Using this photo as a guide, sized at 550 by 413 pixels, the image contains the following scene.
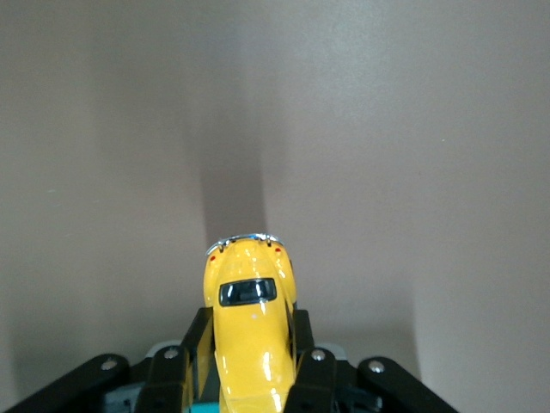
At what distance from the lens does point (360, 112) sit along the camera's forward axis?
253 mm

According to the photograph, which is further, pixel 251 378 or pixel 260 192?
pixel 260 192

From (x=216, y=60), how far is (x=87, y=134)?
0.377 feet

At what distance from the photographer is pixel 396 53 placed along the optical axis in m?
0.250

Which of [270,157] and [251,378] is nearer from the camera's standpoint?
[251,378]

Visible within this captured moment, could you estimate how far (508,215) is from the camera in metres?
0.259

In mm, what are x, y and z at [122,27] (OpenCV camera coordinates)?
(-117, -136, 248)

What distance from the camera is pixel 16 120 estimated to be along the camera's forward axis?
0.254 m

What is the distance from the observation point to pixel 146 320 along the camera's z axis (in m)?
0.266

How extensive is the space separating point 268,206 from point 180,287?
95 mm

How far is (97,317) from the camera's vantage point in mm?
265

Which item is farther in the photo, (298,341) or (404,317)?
(404,317)

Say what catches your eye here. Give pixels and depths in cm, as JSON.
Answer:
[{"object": "yellow beetle car", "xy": [249, 331], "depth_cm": 15.2}]

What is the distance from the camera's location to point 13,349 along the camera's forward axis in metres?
0.267

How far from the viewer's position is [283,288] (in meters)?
0.162

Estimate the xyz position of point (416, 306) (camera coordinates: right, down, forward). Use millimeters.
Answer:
(111, 79, 265)

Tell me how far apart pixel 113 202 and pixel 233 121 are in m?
0.113

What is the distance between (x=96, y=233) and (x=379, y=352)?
24.5 cm
